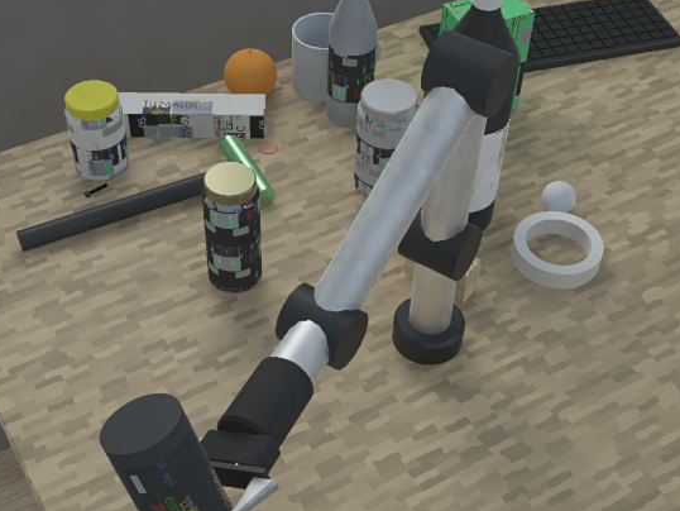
The distance between the lens and the spot at (140, 134) is 4.7 feet.
The camera sees the jar at (96, 130) at a depth of 4.3 feet.
Along the camera's viewing axis, the hammer at (139, 203) is 4.3 feet out.
The distance from the camera to the bottle at (350, 44) is 4.5 feet.
The z-distance from the camera to the spot at (249, 85) is 4.7 feet.
Of the spot at (229, 84) and the spot at (396, 111), the more distant from the viewpoint is the spot at (229, 84).
The jar at (96, 130) and the hammer at (139, 203) are 0.3 feet apart.
